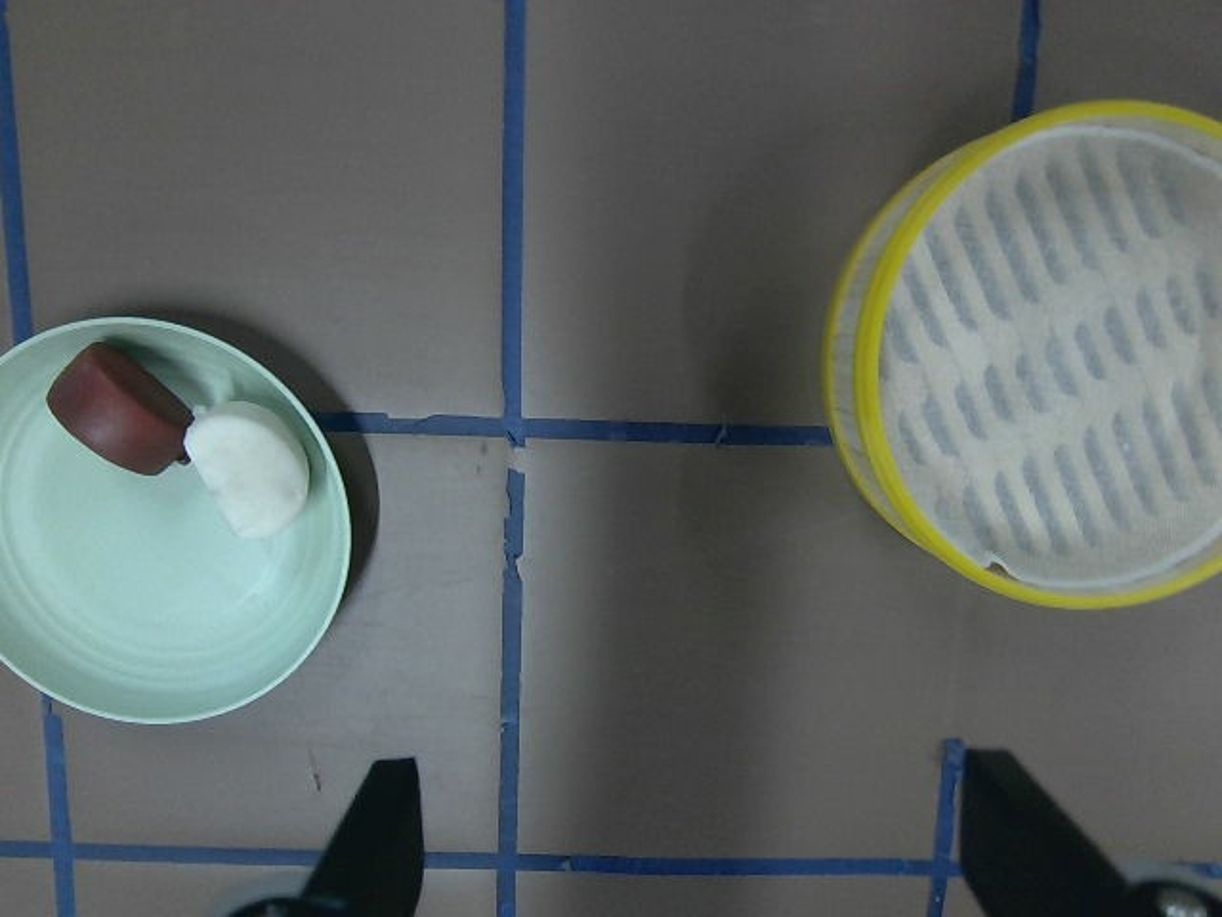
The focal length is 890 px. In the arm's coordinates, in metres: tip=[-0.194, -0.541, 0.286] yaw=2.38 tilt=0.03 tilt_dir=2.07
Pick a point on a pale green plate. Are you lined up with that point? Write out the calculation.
Pale green plate: pixel (142, 612)
Where the gripper would land: (625, 501)
Offset right in the picture: about -0.252 m
Offset up in the picture: about -0.051 m
Picture right, in the arm's axes = (cos(yaw), sin(yaw)) = (cos(2.38), sin(2.38)) = (-0.724, 0.690)
Picture up, in the arm's axes = (-sin(yaw), cos(yaw)) = (-0.690, -0.724)
Move = offset right * picture right + offset up * picture up = -0.252 * (-0.724, 0.690) + (-0.051) * (-0.690, -0.724) = (0.218, -0.137) m
New position = tip + move = (-0.194, -0.541) + (0.218, -0.137) = (0.024, -0.678) m
Distance to move = sqrt(0.218^2 + (-0.137)^2) = 0.257 m
Lined up (within 0.02 m)? 0.257 >= 0.02, so no
